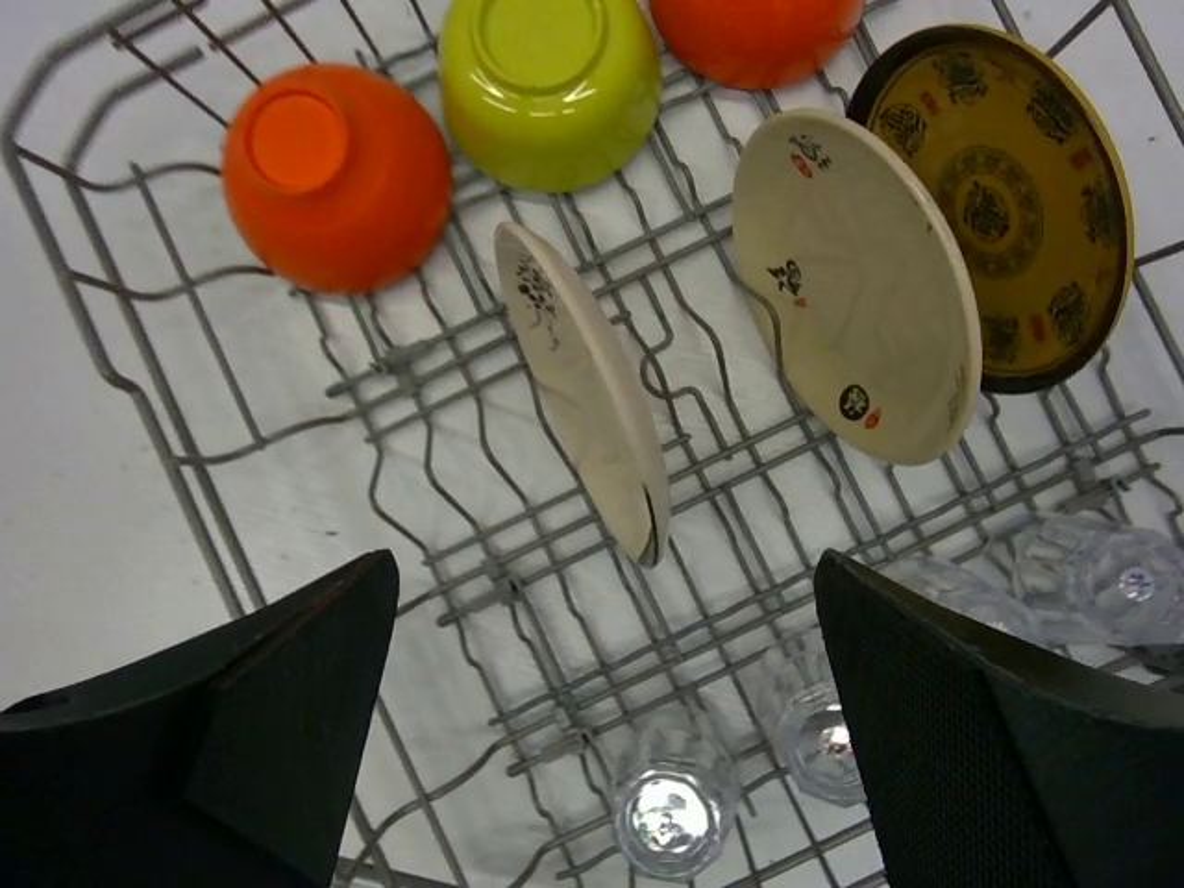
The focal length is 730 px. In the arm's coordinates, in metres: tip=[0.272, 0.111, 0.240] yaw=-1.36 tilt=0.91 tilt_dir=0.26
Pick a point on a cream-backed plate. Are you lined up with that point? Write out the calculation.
Cream-backed plate: pixel (848, 259)
Going straight down, the gripper lands at: (629, 507)
Offset right in the image ≈ 0.092 m
Offset up in the image ≈ 0.104 m
Image right, in the arm's axes = (cos(yaw), sin(yaw)) = (cos(-1.36), sin(-1.36)) = (0.209, -0.978)
Image up, in the arm's axes = (-sin(yaw), cos(yaw)) = (0.978, 0.209)
Move = offset right × image right + offset up × image up = 0.092 × (0.209, -0.978) + 0.104 × (0.978, 0.209) = (0.121, -0.068) m
Goal = tip + move = (0.272, 0.111) + (0.121, -0.068) = (0.393, 0.043) m
Distance to move = √(0.121² + (-0.068)²) = 0.139 m
Lined up (within 0.02 m)? 0.139 ≥ 0.02, so no
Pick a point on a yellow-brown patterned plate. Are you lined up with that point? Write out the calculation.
Yellow-brown patterned plate: pixel (1012, 152)
Going straight down, the gripper lands at: (629, 507)
Offset right in the image ≈ 0.145 m
Offset up in the image ≈ 0.135 m
Image right, in the arm's axes = (cos(yaw), sin(yaw)) = (cos(-1.36), sin(-1.36)) = (0.209, -0.978)
Image up, in the arm's axes = (-sin(yaw), cos(yaw)) = (0.978, 0.209)
Move = offset right × image right + offset up × image up = 0.145 × (0.209, -0.978) + 0.135 × (0.978, 0.209) = (0.162, -0.114) m
Goal = tip + move = (0.272, 0.111) + (0.162, -0.114) = (0.434, -0.003) m
Distance to move = √(0.162² + (-0.114)²) = 0.198 m
Lined up (within 0.02 m)? 0.198 ≥ 0.02, so no
